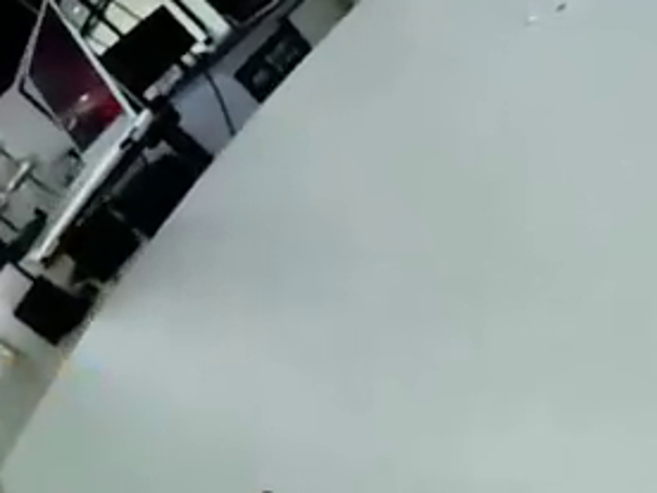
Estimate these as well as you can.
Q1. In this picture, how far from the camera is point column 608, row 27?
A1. ~30.7 centimeters

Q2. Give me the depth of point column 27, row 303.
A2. ~316.4 centimeters

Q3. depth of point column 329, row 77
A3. ~63.3 centimeters

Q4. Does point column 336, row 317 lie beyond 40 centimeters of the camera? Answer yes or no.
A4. no

